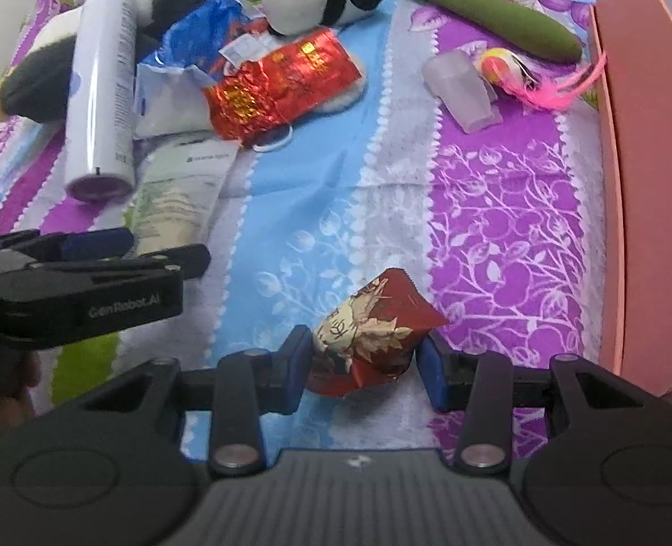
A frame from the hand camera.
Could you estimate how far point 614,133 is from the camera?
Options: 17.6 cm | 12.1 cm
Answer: 17.6 cm
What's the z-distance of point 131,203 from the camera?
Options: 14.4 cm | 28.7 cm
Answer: 28.7 cm
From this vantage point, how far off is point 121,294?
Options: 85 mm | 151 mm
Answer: 151 mm
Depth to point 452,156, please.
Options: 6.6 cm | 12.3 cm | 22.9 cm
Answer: 22.9 cm
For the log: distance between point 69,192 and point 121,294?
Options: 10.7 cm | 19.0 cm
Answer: 19.0 cm
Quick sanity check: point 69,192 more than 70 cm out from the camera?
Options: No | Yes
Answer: No
